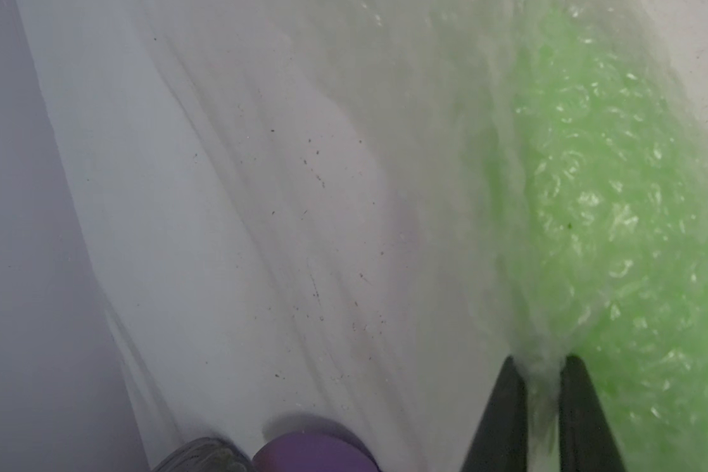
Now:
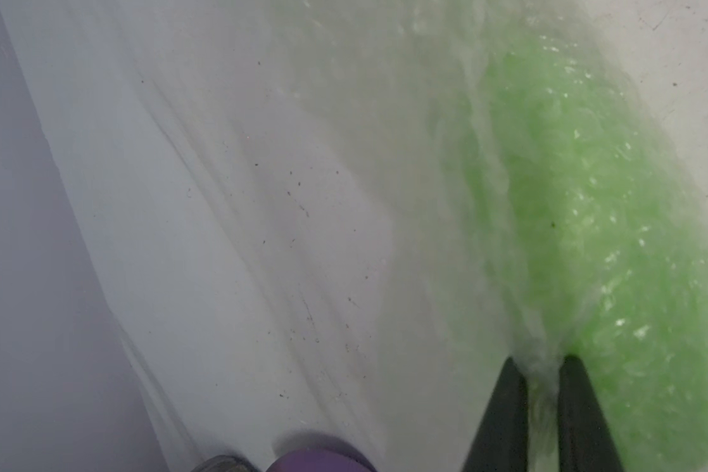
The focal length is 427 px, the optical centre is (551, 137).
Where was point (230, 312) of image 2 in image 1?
[228, 286]
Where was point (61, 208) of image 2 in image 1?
[52, 170]
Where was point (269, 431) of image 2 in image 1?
[260, 413]
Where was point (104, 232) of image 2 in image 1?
[96, 197]
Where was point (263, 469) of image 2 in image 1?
[251, 453]
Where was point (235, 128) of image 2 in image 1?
[252, 91]
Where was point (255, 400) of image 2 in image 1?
[247, 379]
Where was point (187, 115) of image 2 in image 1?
[200, 76]
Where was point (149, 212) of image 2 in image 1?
[148, 178]
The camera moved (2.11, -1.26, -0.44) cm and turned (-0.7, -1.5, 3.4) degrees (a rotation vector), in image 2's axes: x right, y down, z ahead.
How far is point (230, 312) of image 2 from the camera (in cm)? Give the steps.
Match in image 1: (228, 286)
Lens distortion: small, but non-square pixels can throw off triangulation
Depth ~ 31.4 cm
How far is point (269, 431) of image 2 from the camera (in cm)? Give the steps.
Match in image 1: (260, 413)
Lens distortion: small, but non-square pixels can throw off triangulation
Depth ~ 33.8 cm
